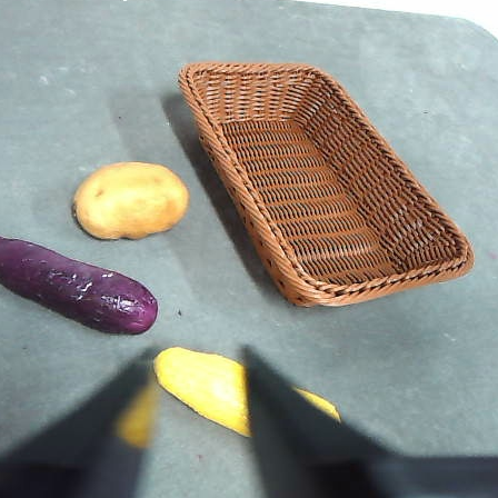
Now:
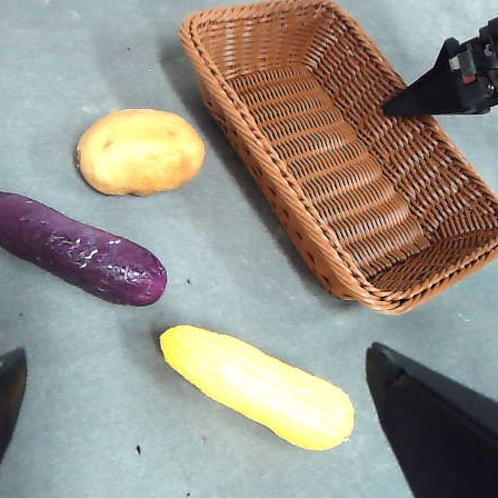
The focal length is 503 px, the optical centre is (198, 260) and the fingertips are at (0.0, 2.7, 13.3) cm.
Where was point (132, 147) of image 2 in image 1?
[122, 194]
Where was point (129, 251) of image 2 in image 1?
[121, 283]
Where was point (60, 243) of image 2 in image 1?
[58, 279]
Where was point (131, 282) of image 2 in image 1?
[124, 311]
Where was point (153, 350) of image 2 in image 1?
[148, 376]
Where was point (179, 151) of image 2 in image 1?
[164, 196]
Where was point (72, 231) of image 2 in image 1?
[69, 268]
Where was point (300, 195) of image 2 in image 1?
[267, 216]
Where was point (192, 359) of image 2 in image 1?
[183, 377]
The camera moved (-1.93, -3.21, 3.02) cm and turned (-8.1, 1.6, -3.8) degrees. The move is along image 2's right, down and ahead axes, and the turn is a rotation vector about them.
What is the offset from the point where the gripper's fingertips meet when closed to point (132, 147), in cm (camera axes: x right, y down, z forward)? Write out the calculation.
Same point in image 1: (122, 194)
Lens distortion: small
Without the rotation = (122, 194) rotated by (8.1, -1.6, 3.8) degrees = (112, 114)
Parallax in y = 114 - 147 = -33 px
Pixels from centre = 114 - 260 = -146 px
Depth = (focal length * move down - pixels from centre * move ahead) / parallax = (503 * (-3.21) - (-146) * 3.02) / (-33) = (-1614.63 - (-440.92)) / (-33) = -1173.71 / (-33) = 35.6 cm
Right of the camera = (x - centre x) * depth / focal length = (132 - 198) * 35.6 / 503 = -4.7 cm
Down from the camera = (y - centre y) * depth / focal length = (147 - 260) * 35.6 / 503 = -8.0 cm
From the fingertips = (right, down, depth) - fingertips = (-4.7, -8.0, 35.6) - (0.0, 2.7, 13.3) = (-4.7, -10.7, 22.3) cm
Would the fingertips close on that exact spot? no
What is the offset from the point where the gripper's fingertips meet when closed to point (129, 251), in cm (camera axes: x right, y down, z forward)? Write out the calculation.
Same point in image 1: (121, 283)
Lens distortion: small
Without the rotation = (121, 283) rotated by (8.1, -1.6, 3.8) degrees = (107, 206)
Parallax in y = 206 - 251 = -45 px
Pixels from centre = 206 - 260 = -54 px
Depth = (focal length * move down - pixels from centre * move ahead) / parallax = (503 * (-3.21) - (-54) * 3.02) / (-45) = (-1614.63 - (-163.08)) / (-45) = -1451.55 / (-45) = 32.3 cm
Right of the camera = (x - centre x) * depth / focal length = (129 - 198) * 32.3 / 503 = -4.4 cm
Down from the camera = (y - centre y) * depth / focal length = (251 - 260) * 32.3 / 503 = -0.6 cm
From the fingertips = (right, down, depth) - fingertips = (-4.4, -0.6, 32.3) - (0.0, 2.7, 13.3) = (-4.4, -3.3, 19.0) cm
Would the fingertips close on that exact spot? no
